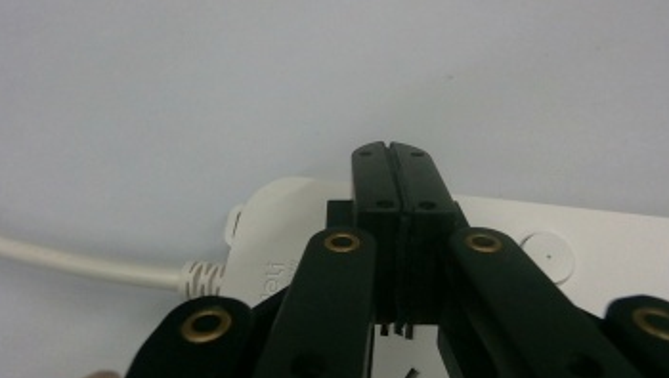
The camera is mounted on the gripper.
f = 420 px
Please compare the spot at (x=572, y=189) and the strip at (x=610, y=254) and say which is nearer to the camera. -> the strip at (x=610, y=254)
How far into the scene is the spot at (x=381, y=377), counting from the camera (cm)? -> 10.4 centimeters
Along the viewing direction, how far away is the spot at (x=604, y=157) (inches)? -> 6.1 inches
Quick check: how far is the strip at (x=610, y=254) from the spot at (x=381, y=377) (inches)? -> 2.9 inches
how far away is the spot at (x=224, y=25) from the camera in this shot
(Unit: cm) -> 20.1 centimeters
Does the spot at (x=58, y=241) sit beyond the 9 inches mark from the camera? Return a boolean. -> false
